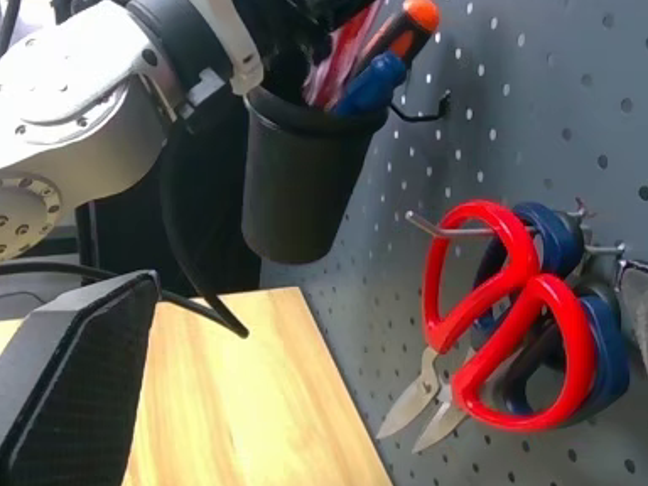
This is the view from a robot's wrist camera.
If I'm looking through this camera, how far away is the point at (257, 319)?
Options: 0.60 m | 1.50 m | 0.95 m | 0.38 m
0.60 m
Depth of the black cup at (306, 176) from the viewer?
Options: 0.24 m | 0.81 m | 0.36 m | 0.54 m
0.36 m
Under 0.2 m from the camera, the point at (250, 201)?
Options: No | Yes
No
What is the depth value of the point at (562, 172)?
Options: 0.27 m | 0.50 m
0.27 m
